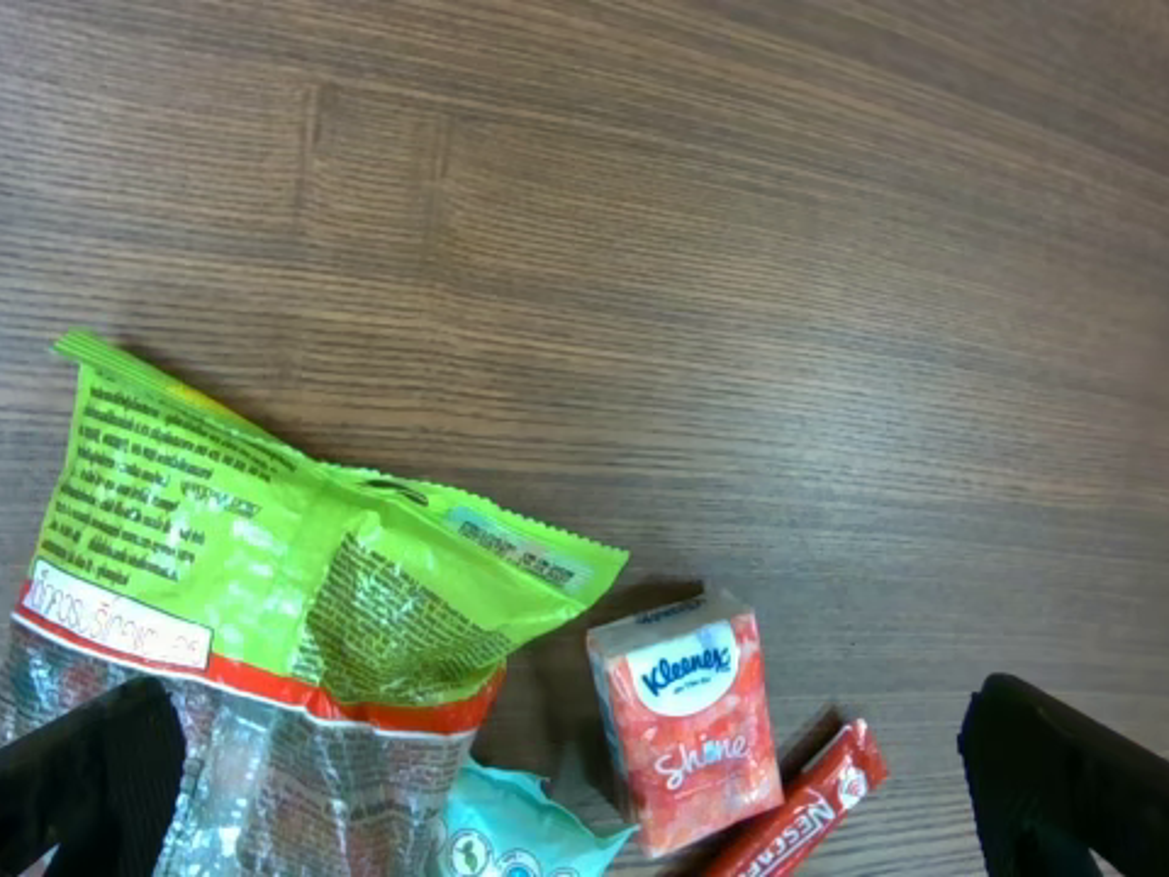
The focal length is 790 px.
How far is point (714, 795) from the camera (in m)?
0.25
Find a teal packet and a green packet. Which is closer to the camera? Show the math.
Teal packet: pixel (512, 836), depth ≈ 23.1 cm
Green packet: pixel (322, 585), depth ≈ 18.5 cm
Depths: 18.5 < 23.1
Answer: green packet
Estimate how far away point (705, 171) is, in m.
0.26
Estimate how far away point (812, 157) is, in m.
0.28
